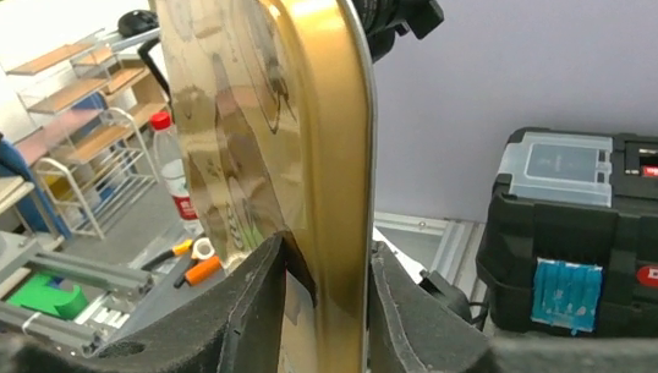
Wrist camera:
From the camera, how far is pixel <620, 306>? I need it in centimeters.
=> About 55.1 cm.
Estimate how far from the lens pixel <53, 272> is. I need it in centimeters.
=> Depth: 92.6 cm.
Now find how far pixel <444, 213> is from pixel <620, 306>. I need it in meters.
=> Somewhere around 0.355 m.
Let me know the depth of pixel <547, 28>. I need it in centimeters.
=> It's 64.6 cm away.
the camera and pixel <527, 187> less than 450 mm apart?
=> No
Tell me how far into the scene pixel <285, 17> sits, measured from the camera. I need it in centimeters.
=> That's 10.0 cm.
